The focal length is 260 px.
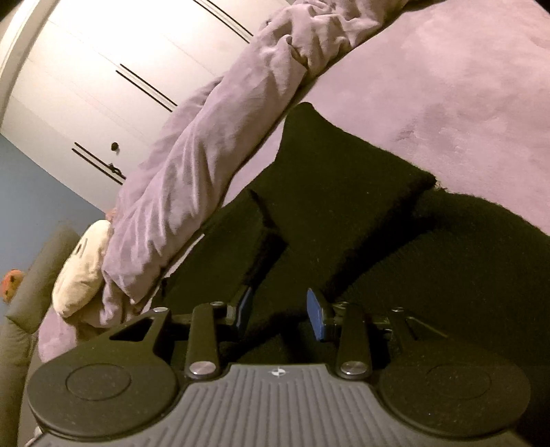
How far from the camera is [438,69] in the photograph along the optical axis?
7.56 inches

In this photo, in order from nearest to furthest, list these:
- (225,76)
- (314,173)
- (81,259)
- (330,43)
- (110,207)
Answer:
(314,173) → (330,43) → (225,76) → (81,259) → (110,207)

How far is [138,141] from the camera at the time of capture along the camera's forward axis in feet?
5.899

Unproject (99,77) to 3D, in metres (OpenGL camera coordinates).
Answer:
(-1.428, 1.231, -1.376)

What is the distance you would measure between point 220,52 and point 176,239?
1.743m

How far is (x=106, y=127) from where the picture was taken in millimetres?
1640

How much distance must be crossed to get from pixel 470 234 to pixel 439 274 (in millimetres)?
27

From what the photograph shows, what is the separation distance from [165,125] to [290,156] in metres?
0.656

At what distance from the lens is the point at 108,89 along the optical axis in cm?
146.4

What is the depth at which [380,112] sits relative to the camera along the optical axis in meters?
0.237

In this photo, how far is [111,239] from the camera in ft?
1.736

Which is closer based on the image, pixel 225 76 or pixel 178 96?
pixel 225 76

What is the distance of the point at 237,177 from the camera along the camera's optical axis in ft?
1.476

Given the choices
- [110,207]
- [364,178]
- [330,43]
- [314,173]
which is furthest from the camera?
[110,207]

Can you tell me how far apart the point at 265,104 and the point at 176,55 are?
169.0 centimetres

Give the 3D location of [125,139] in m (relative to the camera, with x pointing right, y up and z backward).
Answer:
(-1.272, 0.767, -1.755)

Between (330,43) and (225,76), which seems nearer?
(330,43)

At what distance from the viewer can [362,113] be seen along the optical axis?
0.854 feet

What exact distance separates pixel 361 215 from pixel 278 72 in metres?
0.384

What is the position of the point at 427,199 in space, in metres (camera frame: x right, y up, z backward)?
(0.087, 0.019, -0.132)

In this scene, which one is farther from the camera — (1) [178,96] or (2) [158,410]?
(1) [178,96]

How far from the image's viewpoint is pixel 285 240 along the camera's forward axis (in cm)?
21.5

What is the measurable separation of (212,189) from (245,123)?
0.445 feet
